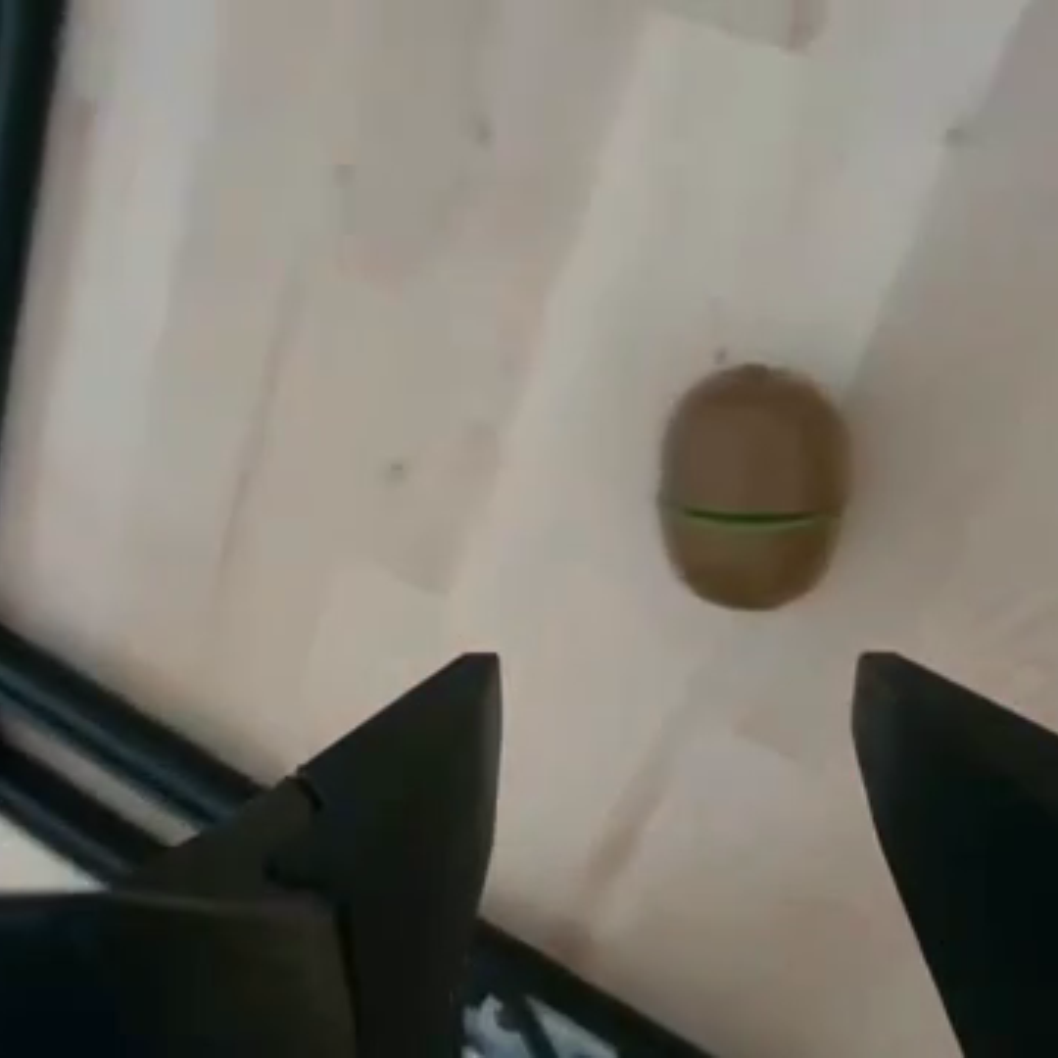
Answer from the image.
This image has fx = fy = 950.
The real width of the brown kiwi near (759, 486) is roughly 1.9 inches.
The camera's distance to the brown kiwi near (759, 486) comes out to 9.5 inches.
